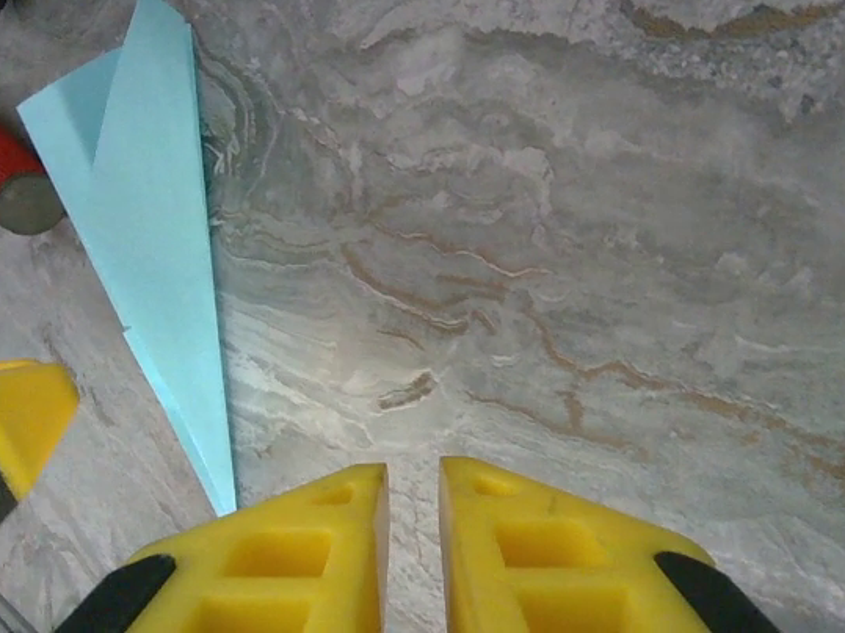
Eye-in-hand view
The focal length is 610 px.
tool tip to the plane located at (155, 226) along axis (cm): 16.6
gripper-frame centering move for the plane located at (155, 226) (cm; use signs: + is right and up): [-10.5, -2.4]
